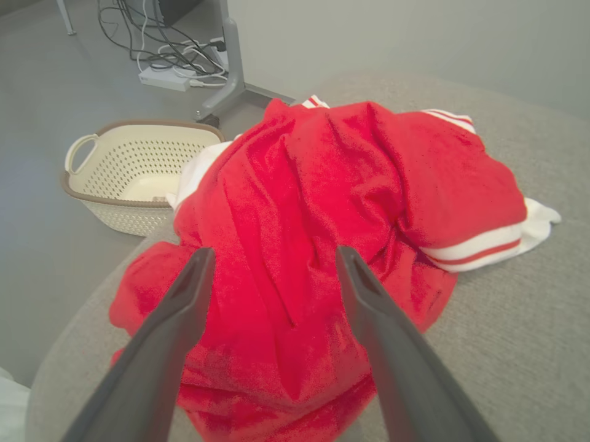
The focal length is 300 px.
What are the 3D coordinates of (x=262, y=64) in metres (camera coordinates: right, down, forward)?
(-0.090, -0.424, 0.826)

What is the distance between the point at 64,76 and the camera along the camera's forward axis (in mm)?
1056

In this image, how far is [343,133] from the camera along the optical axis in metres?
0.18

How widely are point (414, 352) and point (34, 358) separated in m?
0.65

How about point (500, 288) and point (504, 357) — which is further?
point (500, 288)

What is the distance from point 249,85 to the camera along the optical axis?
2.946ft

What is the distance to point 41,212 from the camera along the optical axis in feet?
2.20

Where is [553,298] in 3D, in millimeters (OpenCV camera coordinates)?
(147, 44, 170)

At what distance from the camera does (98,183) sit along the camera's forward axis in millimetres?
651

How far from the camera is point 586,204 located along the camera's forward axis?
0.22 metres

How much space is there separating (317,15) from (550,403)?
2.445 feet

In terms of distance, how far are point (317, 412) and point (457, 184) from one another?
145mm

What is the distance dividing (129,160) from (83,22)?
1.15 m

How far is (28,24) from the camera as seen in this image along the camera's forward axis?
136.7 centimetres

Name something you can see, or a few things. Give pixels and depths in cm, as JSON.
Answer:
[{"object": "garment", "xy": [318, 233], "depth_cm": 16.6}]

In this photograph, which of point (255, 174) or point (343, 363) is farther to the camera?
point (255, 174)

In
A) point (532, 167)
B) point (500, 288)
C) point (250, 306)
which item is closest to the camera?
point (250, 306)

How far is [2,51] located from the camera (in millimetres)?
1202
